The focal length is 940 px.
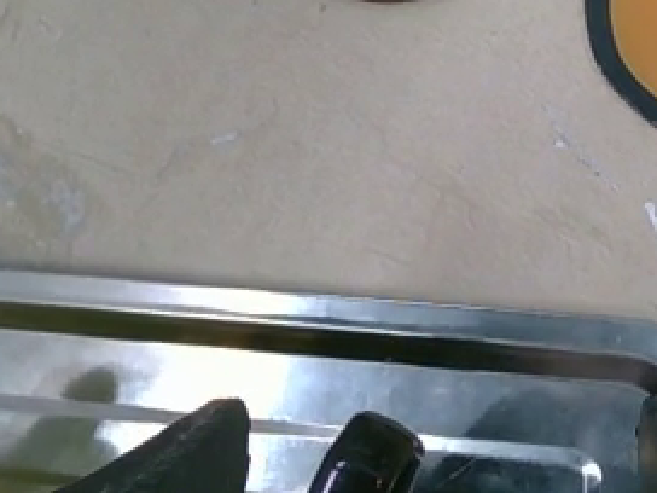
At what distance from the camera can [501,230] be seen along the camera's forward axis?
11.53 inches

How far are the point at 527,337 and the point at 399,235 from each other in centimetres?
5.3

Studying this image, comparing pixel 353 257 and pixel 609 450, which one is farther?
pixel 353 257

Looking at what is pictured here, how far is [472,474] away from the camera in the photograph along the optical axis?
0.936 ft

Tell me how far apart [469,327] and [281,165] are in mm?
82

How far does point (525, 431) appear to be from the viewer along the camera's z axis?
0.28m

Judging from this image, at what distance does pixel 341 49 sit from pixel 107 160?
0.09 metres

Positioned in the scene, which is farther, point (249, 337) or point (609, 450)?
point (249, 337)

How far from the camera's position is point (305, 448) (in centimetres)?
29.9

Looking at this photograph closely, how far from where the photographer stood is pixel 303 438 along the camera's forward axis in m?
0.30

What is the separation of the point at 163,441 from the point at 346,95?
0.20 m

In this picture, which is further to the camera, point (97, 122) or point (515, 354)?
point (97, 122)

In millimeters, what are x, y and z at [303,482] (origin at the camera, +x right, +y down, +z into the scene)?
(-7, 73, 297)

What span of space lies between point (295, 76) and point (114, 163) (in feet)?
0.22

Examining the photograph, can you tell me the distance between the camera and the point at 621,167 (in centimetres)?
28.6

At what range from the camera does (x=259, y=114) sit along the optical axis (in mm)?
317

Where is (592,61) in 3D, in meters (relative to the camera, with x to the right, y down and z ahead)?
(0.084, -0.059, 0.292)

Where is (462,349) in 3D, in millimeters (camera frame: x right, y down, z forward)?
(41, 31, 285)

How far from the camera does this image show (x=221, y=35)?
32.3 centimetres

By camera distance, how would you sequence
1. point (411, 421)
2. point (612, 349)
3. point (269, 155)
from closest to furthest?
1. point (612, 349)
2. point (411, 421)
3. point (269, 155)

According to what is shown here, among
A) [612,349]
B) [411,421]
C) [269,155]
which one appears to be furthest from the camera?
[269,155]

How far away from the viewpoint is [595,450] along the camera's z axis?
0.28 meters

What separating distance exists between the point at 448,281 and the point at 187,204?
0.294ft
